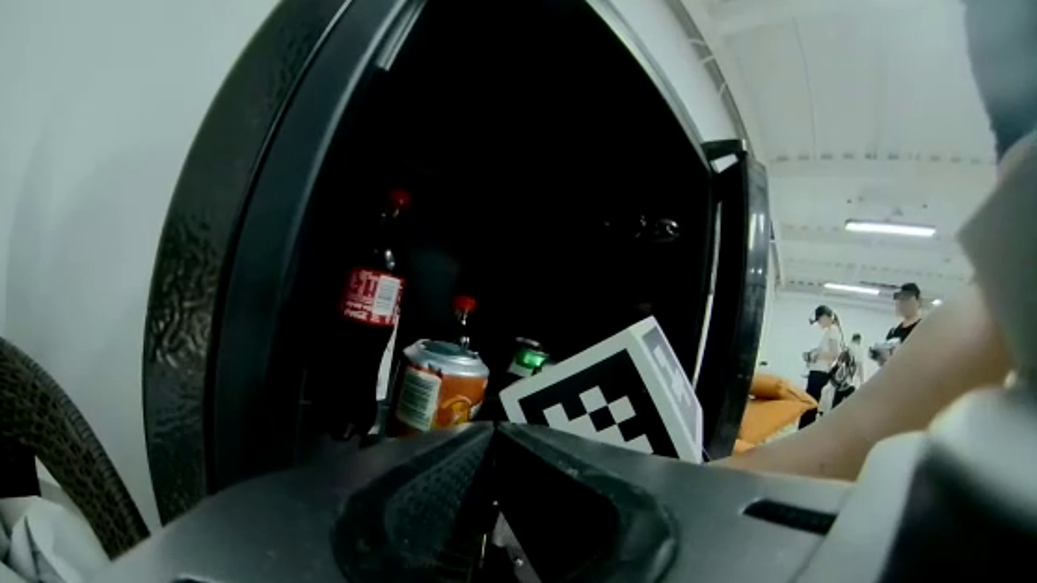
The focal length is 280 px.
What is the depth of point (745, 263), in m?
0.23
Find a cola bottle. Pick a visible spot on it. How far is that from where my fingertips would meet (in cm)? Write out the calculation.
Where the fingertips would meet: at (505, 419), depth ≈ 11.0 cm
Cola bottle: at (367, 310), depth ≈ 22.8 cm
Forward = object depth - fingertip depth = 22.8 - 11.0 = 11.8 cm
Right of the fingertips ≈ -10.9 cm
Down from the fingertips ≈ -3.6 cm
Total distance = sqrt(forward^2 + right^2 + down^2) = sqrt(11.8^2 + (-10.9)^2 + (-3.6)^2) = 16.5 cm
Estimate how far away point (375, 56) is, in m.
0.07
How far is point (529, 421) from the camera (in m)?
0.11
